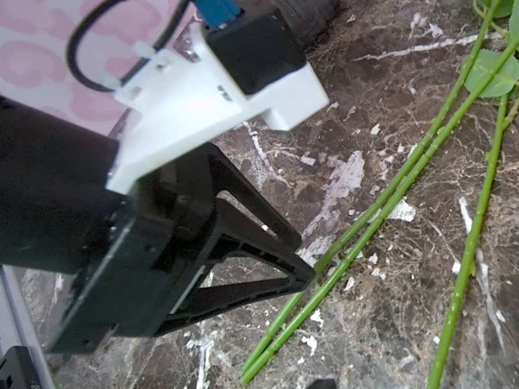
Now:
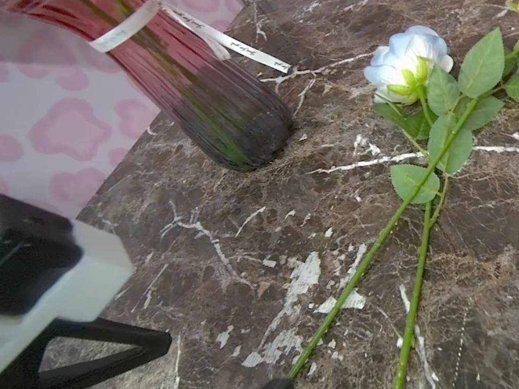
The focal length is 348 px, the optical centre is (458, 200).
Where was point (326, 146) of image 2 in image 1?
[376, 28]
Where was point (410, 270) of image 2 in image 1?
[474, 180]
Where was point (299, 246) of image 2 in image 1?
[341, 143]
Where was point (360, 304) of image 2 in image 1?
[408, 216]
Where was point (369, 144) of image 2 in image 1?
[429, 24]
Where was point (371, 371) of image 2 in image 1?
[418, 297]
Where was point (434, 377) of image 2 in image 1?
[500, 316]
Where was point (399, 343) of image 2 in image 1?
[455, 268]
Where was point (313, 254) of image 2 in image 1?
[356, 153]
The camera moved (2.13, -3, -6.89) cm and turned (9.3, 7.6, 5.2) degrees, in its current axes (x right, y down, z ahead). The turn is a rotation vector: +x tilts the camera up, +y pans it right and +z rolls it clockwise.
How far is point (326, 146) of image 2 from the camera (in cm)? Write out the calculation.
Match in image 1: (376, 28)
Lens distortion: small, but non-square pixels can throw off triangulation
Depth by eye ~ 40.4 cm
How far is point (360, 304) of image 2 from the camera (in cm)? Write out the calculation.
Match in image 1: (408, 216)
Lens distortion: small, but non-square pixels can throw off triangulation
Depth by eye ~ 29.1 cm
